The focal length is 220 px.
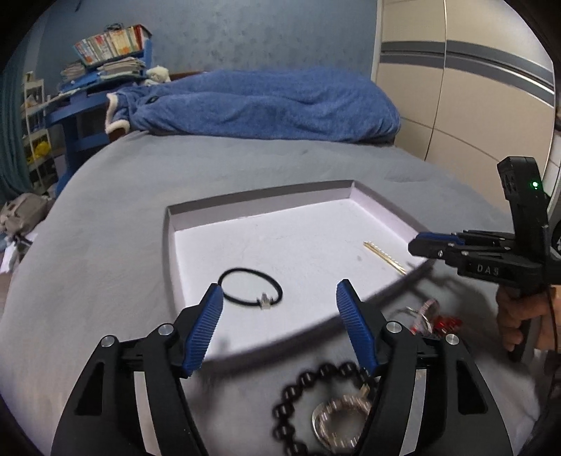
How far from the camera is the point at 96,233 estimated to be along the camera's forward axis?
220 mm

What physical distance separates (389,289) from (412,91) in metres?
1.822

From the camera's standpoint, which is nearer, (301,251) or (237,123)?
(301,251)

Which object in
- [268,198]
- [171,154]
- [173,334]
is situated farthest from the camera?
[171,154]

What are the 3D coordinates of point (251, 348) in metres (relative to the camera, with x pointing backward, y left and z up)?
(-0.111, 0.017, -0.067)

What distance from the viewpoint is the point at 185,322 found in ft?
0.262

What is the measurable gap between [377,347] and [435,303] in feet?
0.494

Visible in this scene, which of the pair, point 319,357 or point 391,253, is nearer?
point 319,357

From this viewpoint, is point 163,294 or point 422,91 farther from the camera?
point 422,91

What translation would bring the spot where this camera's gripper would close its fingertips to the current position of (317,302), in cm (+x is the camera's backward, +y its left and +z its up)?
(-5.4, -3.3, -2.8)

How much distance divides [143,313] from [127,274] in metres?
0.057

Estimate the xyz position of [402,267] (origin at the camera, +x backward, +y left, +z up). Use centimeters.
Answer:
(-22.9, -14.7, -4.3)

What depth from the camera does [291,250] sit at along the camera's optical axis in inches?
9.46

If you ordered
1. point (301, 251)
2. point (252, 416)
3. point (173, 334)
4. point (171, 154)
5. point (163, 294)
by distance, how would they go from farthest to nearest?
point (171, 154), point (301, 251), point (163, 294), point (252, 416), point (173, 334)

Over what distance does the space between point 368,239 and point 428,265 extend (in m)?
0.088

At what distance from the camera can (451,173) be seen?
1.085 meters

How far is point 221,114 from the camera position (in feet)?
2.544

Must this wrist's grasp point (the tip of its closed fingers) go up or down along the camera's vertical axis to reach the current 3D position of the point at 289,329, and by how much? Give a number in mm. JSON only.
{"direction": "down", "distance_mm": 43}

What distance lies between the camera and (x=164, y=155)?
0.506m

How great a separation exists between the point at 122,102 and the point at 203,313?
37.22 inches

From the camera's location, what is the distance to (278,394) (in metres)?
0.116

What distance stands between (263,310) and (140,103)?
3.251 ft

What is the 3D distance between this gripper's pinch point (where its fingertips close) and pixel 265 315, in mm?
53

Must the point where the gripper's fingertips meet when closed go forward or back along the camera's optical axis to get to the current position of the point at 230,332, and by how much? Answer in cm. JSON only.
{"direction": "forward", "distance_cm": 2.2}

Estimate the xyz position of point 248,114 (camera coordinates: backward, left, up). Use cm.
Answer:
(-79.4, 13.3, 48.6)

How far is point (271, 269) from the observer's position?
21.4 cm

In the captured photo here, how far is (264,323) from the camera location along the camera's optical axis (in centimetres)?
16.2
